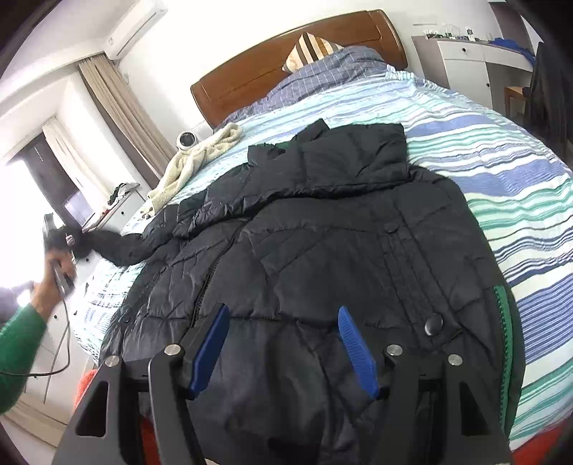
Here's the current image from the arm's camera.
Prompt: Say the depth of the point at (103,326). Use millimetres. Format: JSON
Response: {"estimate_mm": 346}

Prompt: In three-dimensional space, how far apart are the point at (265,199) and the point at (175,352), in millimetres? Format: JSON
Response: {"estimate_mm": 262}

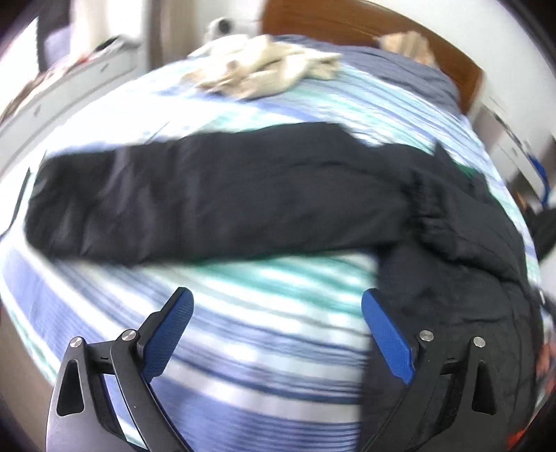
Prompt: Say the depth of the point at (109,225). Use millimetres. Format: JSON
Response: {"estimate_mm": 147}

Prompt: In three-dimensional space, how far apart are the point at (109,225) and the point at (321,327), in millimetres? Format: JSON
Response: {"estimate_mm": 198}

